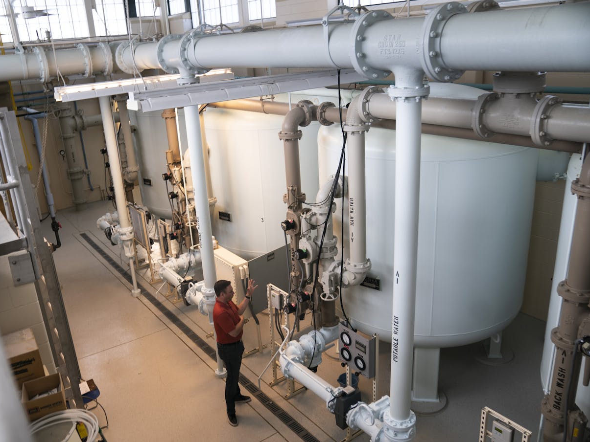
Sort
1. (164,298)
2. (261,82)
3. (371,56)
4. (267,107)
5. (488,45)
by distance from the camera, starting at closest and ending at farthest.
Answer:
(488,45), (371,56), (261,82), (267,107), (164,298)

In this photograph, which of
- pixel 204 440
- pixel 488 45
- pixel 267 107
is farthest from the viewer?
pixel 267 107

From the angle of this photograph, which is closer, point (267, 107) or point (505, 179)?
point (505, 179)

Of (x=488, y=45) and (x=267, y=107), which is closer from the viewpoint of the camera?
(x=488, y=45)

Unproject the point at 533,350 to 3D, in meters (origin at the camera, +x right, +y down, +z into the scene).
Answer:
(3.11, 1.69, 6.89)

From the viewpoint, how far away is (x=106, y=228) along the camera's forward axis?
10034mm

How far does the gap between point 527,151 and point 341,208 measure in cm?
193

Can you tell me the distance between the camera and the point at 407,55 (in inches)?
124

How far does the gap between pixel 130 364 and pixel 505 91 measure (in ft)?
18.8

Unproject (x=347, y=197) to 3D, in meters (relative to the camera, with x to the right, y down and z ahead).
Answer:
(0.55, -0.25, 5.53)

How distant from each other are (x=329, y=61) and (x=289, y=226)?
2508mm

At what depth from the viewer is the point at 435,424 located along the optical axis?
5681mm

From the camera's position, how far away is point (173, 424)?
5823 millimetres

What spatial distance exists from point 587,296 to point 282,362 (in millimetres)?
3198

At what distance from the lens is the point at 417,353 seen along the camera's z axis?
5851 millimetres

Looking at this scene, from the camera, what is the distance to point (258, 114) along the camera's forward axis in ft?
24.4

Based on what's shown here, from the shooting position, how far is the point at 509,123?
3798 mm

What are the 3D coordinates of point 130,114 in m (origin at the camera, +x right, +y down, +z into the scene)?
(-3.15, -2.04, 9.79)

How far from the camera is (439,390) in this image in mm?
6233

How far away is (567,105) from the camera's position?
12.2 ft

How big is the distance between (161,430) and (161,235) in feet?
11.7

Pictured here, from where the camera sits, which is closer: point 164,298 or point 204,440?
point 204,440

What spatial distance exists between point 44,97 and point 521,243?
11.6 meters
